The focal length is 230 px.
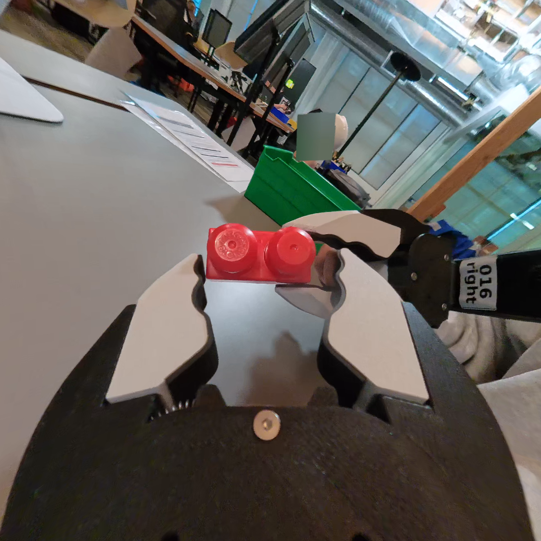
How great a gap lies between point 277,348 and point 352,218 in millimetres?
147

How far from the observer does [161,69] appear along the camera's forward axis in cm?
203.5

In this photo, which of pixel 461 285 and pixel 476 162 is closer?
pixel 461 285

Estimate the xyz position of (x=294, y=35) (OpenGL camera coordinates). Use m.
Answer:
(0.111, 1.093, -1.058)

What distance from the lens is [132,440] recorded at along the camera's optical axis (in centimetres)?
4.8

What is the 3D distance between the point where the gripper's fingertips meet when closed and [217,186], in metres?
0.336

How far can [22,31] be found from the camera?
219.5 centimetres

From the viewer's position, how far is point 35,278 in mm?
152

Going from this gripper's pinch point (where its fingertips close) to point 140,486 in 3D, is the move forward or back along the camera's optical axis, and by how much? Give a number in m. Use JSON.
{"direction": "back", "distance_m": 0.102}

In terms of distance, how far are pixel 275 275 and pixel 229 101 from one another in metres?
2.946

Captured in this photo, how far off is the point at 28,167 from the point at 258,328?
0.870 feet

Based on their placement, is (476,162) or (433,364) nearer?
(433,364)

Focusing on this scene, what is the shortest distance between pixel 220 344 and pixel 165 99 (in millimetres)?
758

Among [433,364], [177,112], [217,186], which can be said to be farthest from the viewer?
[177,112]

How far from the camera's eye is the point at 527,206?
469.6 centimetres

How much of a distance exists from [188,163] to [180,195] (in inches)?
5.31

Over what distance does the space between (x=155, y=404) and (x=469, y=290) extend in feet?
0.715

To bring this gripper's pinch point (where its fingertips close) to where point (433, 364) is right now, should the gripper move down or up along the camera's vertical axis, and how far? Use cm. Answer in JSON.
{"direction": "down", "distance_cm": 3.7}

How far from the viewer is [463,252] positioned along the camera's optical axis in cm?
197.9

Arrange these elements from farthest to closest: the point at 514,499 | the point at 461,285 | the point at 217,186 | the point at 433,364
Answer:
1. the point at 217,186
2. the point at 461,285
3. the point at 433,364
4. the point at 514,499

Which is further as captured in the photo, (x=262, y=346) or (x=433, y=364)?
(x=262, y=346)

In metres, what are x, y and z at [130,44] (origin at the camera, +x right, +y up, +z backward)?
(-1.188, 1.920, -1.927)

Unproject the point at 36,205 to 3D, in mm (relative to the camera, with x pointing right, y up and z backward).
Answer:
(-196, 55, -190)

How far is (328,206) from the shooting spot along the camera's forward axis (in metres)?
0.414

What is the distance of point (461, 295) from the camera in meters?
0.181

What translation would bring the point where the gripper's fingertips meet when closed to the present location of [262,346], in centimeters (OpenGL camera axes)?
(-0.6, -8.4, -7.8)

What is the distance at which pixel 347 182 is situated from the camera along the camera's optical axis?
160.2 centimetres
